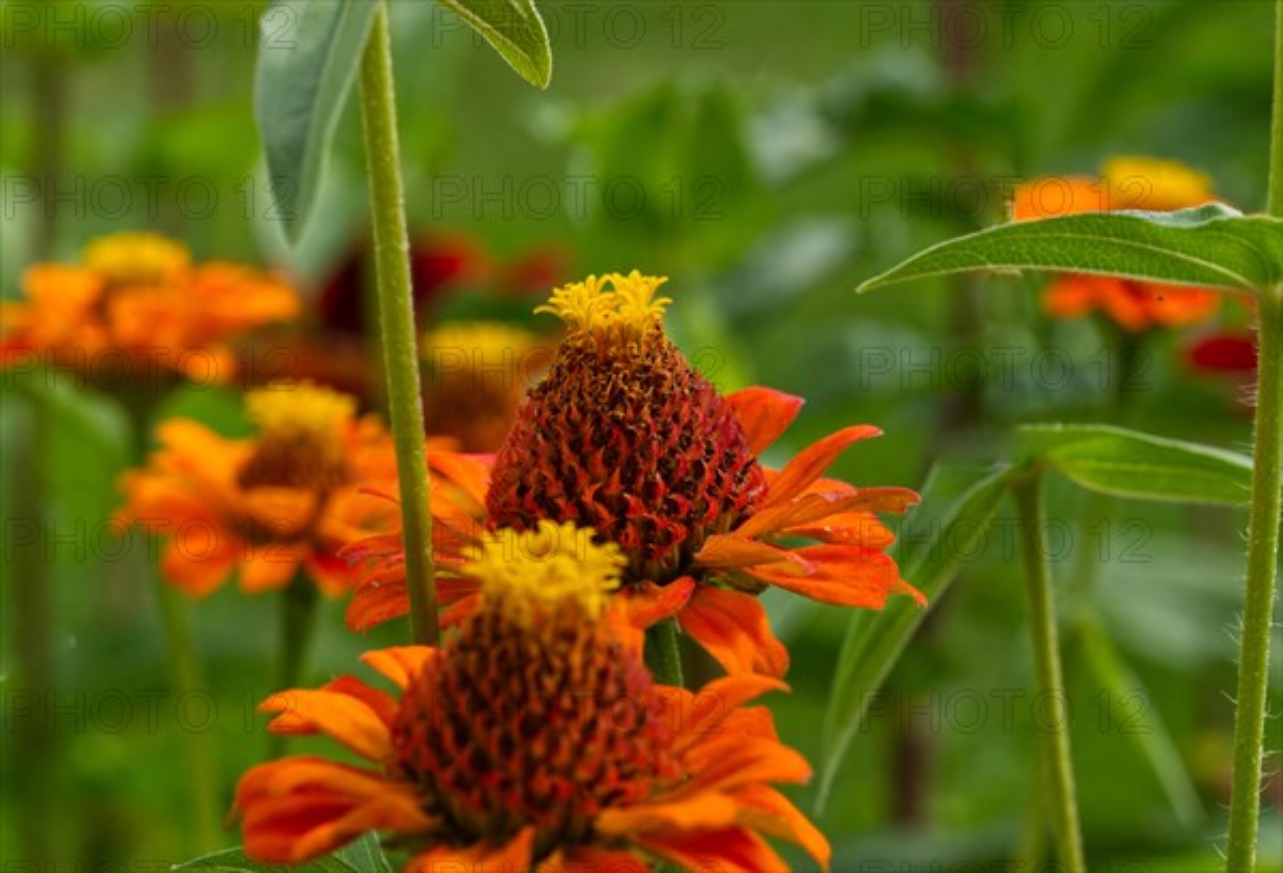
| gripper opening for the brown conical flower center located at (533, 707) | 2.5 centimeters |
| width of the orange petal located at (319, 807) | 0.9 centimeters |
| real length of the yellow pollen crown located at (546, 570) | 1.5 centimeters |
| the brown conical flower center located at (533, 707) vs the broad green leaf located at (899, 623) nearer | the brown conical flower center |
